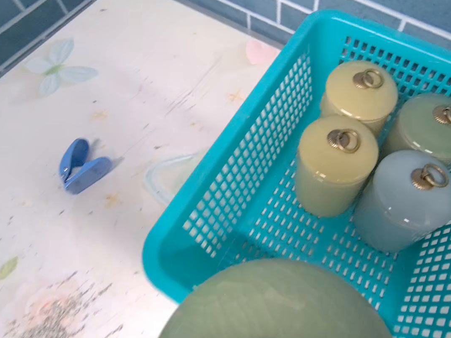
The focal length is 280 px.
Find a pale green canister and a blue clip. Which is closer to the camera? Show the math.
Pale green canister: at (432, 127), depth ≈ 30.6 cm
Blue clip: at (85, 171), depth ≈ 35.6 cm
Compare the depths: 30.6 < 35.6
Answer: pale green canister
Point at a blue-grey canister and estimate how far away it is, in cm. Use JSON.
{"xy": [405, 202], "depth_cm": 27.0}
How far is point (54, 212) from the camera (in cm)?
35.9
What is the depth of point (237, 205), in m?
0.33
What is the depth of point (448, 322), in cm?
23.8
